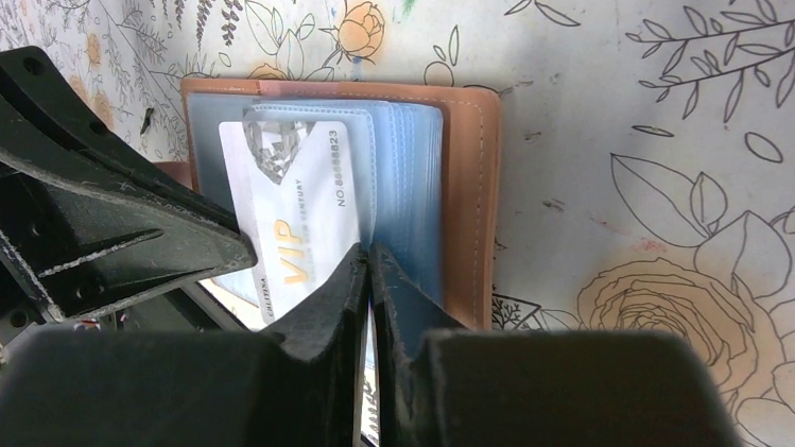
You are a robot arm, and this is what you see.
Along the gripper's pointing direction, the thin pale card at (291, 166) lies ahead of the fingertips by 27 mm.
